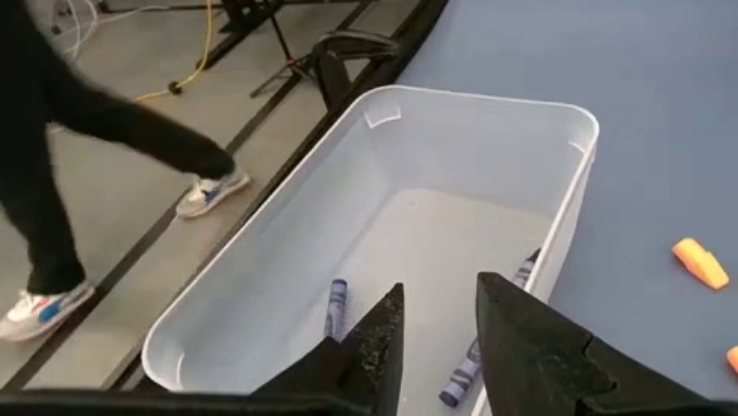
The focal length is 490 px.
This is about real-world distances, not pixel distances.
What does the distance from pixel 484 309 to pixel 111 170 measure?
227.9 cm

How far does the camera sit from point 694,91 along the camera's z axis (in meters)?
0.302

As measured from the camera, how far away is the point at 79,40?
135.50 inches

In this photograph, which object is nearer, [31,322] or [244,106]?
[31,322]

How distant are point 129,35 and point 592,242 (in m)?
3.659

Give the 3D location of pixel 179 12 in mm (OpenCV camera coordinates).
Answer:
(-1281, -1318, 3336)

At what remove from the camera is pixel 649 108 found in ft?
0.993

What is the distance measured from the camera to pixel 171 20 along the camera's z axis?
327.2 cm

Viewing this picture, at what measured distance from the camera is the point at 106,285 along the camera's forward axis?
155.8cm

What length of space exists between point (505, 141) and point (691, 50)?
0.190 meters

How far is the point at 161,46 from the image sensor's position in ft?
9.804

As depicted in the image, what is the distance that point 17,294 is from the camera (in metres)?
1.641

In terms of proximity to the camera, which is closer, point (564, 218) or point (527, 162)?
point (564, 218)

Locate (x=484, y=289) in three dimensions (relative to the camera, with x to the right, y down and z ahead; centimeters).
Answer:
(2.3, 1.6, 9.5)

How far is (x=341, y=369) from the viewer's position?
6.3cm

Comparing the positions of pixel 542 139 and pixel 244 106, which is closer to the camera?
pixel 542 139

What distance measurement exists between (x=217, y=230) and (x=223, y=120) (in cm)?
72.1
